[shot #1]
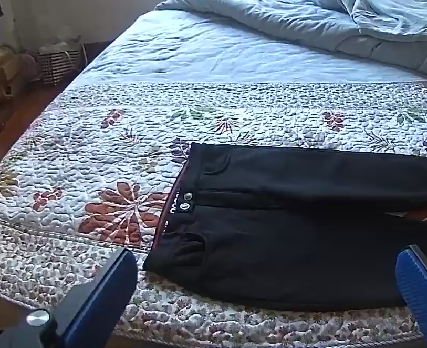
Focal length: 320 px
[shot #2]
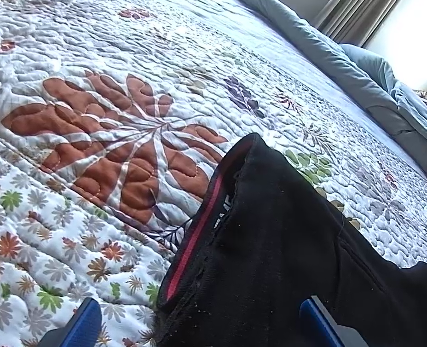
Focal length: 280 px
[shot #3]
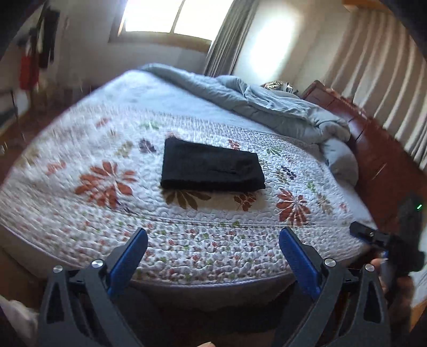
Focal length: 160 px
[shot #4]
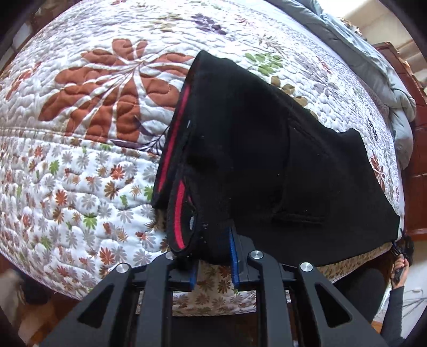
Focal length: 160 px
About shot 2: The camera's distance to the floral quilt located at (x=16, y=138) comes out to 16 cm.
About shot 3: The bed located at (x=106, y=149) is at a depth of 44 cm.
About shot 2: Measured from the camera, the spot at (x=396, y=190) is 50 cm away.
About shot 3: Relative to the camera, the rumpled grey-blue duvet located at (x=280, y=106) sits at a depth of 101 cm.
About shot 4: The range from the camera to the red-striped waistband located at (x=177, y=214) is 9 cm.
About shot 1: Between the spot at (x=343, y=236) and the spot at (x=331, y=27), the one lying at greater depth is the spot at (x=331, y=27).
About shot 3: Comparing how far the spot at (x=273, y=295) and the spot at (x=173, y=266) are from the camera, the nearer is the spot at (x=173, y=266).
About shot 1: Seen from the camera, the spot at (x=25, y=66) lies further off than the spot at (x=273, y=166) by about 165 cm.
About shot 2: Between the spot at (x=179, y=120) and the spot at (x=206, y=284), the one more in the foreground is the spot at (x=206, y=284).
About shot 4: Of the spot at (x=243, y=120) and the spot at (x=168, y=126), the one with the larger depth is the spot at (x=168, y=126).
